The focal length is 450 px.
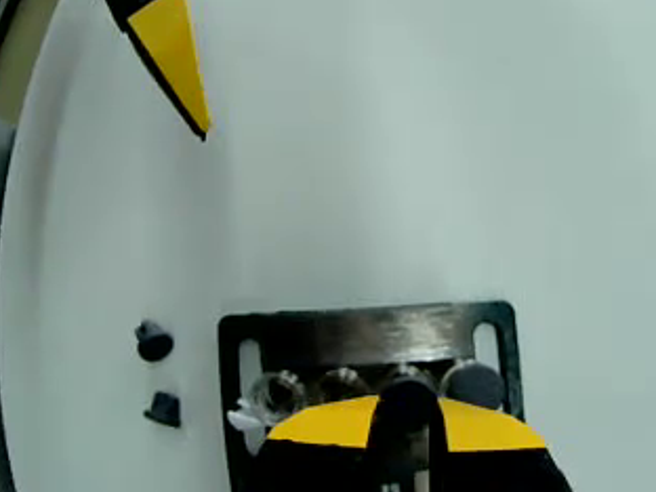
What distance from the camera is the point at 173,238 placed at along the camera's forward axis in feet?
0.732

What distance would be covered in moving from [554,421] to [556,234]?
9.6 centimetres

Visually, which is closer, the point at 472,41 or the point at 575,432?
the point at 575,432

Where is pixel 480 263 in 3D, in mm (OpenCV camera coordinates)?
(73, 10, 207)

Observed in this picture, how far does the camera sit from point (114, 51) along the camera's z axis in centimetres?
25.4

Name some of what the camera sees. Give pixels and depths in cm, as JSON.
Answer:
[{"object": "dark held stopper", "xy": [406, 402], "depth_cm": 13.9}]

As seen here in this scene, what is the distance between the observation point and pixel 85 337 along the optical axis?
0.711ft

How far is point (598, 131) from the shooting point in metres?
0.215

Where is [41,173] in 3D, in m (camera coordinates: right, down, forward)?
(-0.185, -0.039, 0.240)

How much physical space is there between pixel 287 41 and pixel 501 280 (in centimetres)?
18.0

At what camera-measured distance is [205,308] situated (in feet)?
0.703

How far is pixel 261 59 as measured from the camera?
24.1 centimetres

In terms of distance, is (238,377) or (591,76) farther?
(591,76)

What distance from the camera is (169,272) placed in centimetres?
22.0

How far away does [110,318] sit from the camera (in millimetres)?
217

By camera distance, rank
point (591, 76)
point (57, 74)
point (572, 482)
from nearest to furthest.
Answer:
point (572, 482), point (591, 76), point (57, 74)

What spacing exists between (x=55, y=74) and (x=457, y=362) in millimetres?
305

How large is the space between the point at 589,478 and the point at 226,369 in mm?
189
